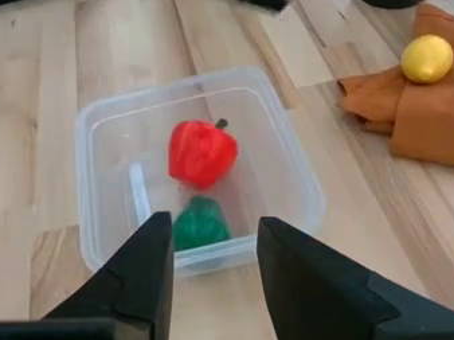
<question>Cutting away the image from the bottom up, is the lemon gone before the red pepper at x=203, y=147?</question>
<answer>no</answer>
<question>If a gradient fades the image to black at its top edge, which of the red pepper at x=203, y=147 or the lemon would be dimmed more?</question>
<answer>the lemon</answer>
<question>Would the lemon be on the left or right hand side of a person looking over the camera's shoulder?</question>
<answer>right</answer>
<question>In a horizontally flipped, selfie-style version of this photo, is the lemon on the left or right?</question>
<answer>left</answer>
